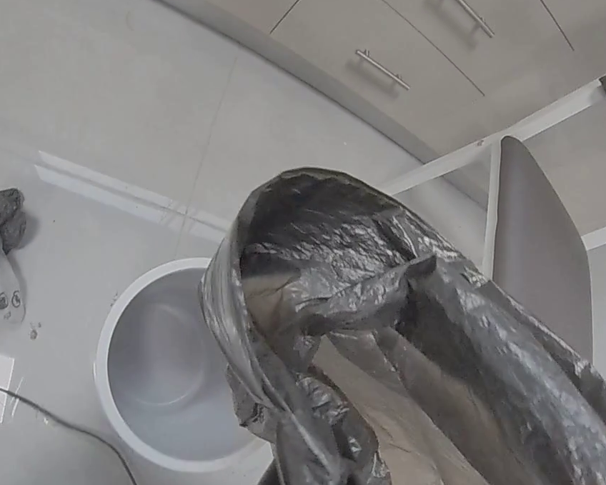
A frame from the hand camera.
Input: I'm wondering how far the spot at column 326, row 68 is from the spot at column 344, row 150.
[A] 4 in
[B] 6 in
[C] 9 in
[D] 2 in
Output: C
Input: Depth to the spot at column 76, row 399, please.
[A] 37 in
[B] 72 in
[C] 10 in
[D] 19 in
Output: D
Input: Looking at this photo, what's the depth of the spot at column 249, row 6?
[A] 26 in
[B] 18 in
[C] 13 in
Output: A
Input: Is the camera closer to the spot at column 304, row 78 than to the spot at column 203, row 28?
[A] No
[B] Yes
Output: A
